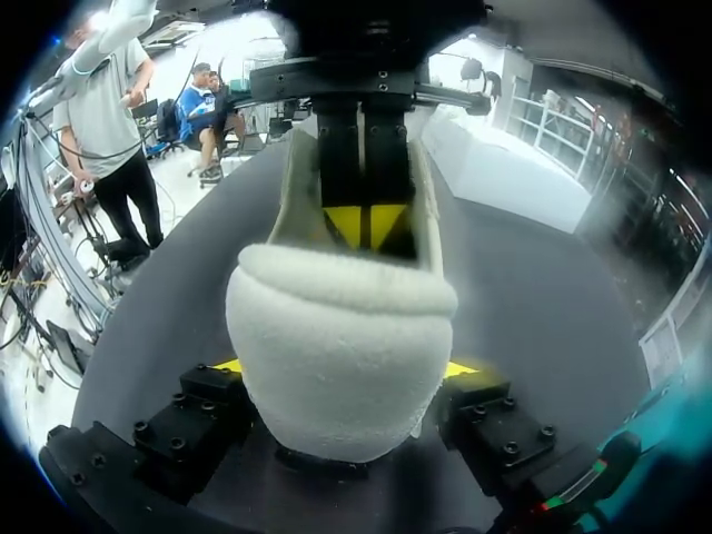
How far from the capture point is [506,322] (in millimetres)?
166

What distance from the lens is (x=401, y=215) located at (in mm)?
125

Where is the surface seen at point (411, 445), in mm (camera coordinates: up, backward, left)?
(-101, -103, -36)

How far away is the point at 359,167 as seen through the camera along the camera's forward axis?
111 millimetres

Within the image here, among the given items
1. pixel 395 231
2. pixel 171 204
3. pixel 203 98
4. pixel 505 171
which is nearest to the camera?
pixel 395 231

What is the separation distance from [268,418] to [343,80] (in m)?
0.145

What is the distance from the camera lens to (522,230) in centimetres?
27.7

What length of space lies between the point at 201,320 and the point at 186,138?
2550 mm

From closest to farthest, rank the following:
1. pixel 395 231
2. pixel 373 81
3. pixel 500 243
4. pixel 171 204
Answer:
pixel 373 81 → pixel 395 231 → pixel 500 243 → pixel 171 204

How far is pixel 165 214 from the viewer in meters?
1.589

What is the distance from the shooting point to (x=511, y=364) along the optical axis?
0.138m

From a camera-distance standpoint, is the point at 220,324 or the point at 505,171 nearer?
the point at 220,324

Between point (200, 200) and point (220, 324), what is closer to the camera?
point (220, 324)

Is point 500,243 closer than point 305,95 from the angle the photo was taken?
No

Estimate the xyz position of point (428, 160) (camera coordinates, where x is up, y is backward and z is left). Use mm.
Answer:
(226, -437, -168)

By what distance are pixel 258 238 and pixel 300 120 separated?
320.2 cm

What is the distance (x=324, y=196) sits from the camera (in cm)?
11.6

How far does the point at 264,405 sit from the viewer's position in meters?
0.064

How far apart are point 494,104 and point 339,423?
492.8 cm

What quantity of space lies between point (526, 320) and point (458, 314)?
0.251 ft

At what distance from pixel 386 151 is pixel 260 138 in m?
1.924

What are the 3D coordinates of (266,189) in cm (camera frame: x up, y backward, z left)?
(10.7, -29.4, 11.2)

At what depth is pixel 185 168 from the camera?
2334mm
